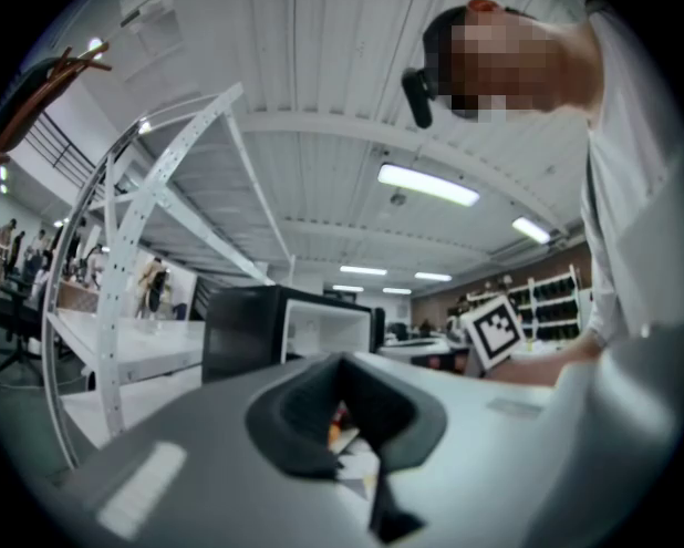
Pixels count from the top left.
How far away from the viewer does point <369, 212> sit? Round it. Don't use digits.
Two hundred sixty-one centimetres.
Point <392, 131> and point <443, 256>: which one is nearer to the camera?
Point <392, 131>.
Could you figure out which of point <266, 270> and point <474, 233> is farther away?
Point <474, 233>.
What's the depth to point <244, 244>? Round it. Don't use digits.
One hundred fifty-six centimetres.
